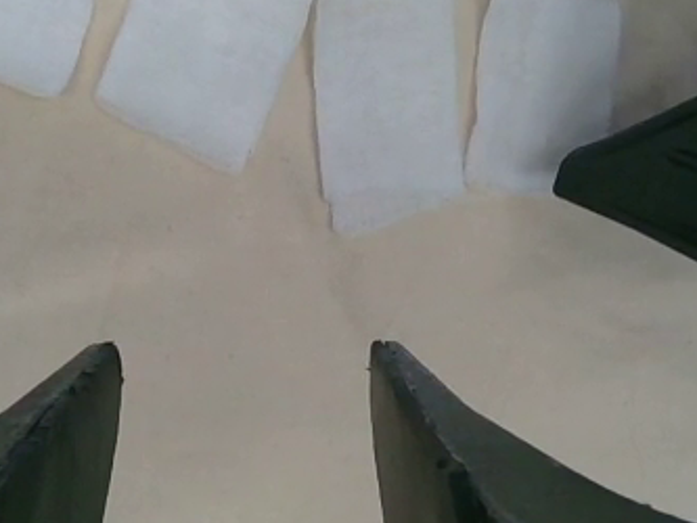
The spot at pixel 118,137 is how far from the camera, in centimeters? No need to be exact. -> Maybe 23 centimeters.
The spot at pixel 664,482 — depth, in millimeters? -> It's roughly 317 millimeters from the lens.
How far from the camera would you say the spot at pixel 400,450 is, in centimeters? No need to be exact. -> About 12 centimeters from the camera.
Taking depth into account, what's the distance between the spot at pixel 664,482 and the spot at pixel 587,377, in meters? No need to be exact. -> I'd say 0.06 meters.
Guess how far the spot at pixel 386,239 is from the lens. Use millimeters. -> The camera is 262 millimeters from the spot at pixel 386,239.
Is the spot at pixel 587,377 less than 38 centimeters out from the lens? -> Yes
